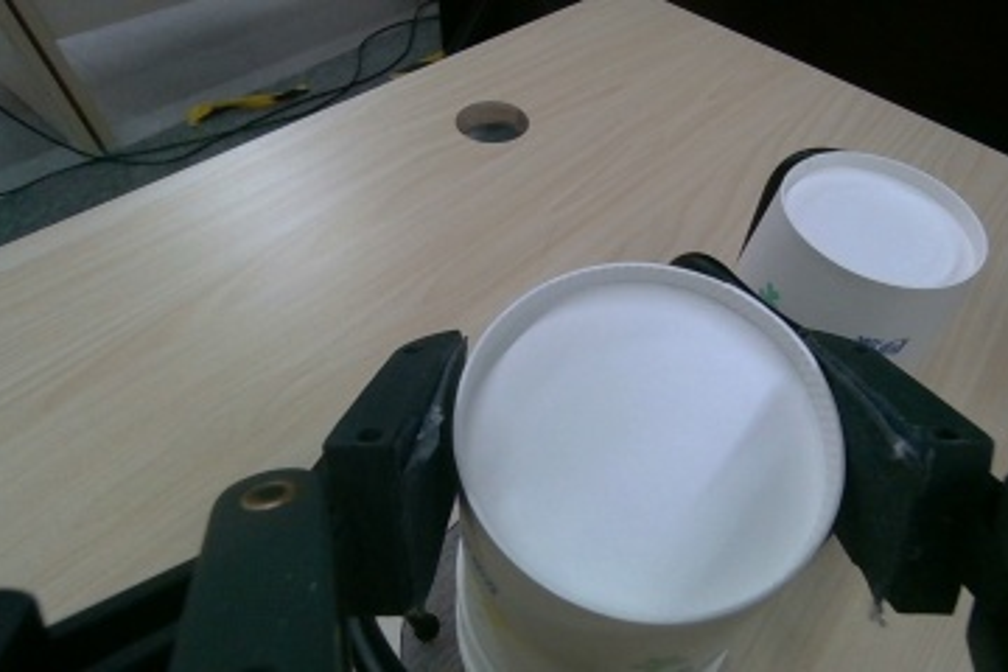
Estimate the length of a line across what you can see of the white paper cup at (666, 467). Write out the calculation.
True span ≈ 4.9 cm
Edge pixels: (457, 467), (841, 467)
Apparent span = 841 - 457 = 384 px
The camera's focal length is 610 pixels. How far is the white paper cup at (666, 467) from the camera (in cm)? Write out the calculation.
Distance = focal length * true span / apparent span = 610 * 4.9 / 384 = 7.8 cm
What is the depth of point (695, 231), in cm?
35.8
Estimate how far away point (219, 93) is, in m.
1.511
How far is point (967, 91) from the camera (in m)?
0.728
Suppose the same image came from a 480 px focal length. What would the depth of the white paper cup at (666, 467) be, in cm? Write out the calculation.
Distance = focal length * true span / apparent span = 480 * 4.9 / 384 = 6.1 cm
